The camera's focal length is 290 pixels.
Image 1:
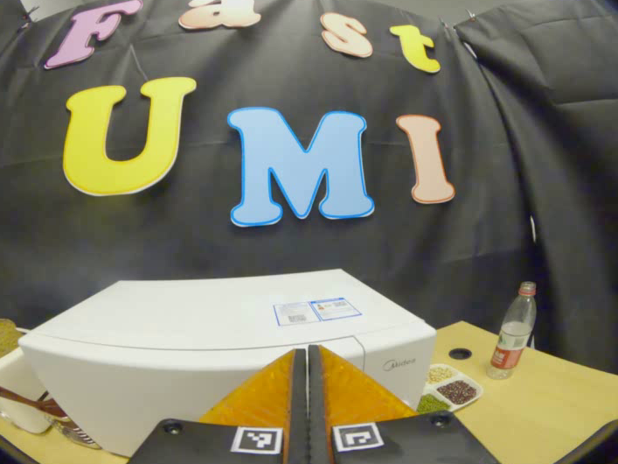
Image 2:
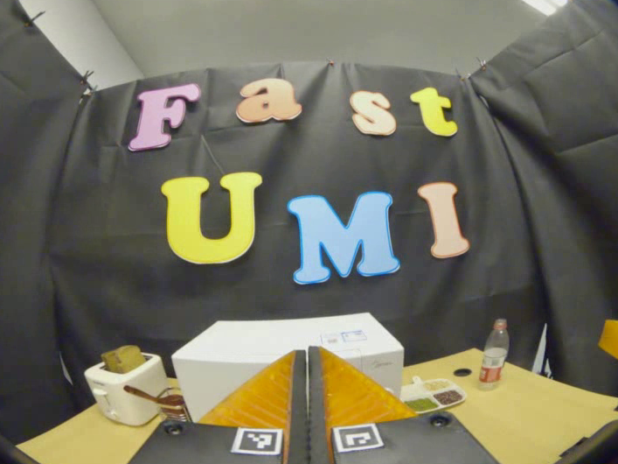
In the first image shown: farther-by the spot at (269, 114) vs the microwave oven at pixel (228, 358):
425 mm.
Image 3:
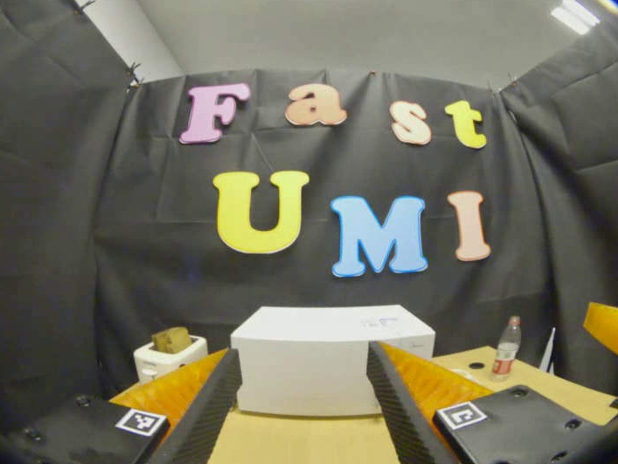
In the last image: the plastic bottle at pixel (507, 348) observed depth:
571 mm.
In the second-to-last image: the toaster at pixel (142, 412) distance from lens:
441 mm.
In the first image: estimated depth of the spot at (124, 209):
513 mm.
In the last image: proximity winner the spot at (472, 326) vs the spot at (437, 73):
The spot at (472, 326).
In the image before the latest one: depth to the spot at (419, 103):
1090 mm.
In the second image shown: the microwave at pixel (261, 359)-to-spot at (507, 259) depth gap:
462 mm.
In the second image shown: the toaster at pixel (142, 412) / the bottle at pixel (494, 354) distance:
865 mm.
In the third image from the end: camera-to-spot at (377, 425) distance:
68 mm.
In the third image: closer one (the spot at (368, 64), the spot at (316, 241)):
The spot at (316, 241).
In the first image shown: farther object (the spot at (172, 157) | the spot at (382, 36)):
The spot at (382, 36).
